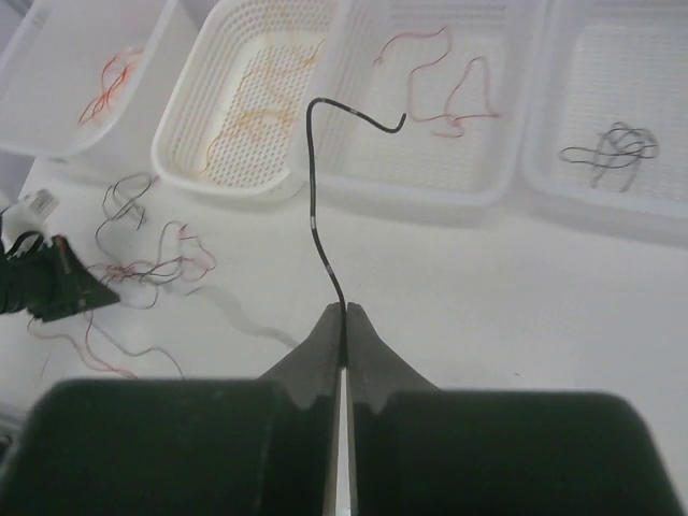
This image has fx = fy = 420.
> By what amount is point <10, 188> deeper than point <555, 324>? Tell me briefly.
Close to 326 mm.
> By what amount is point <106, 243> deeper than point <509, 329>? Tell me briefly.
Close to 192 mm.
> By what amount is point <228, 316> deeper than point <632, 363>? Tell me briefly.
Close to 139 mm.
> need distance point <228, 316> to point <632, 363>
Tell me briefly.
Approximately 494 mm.
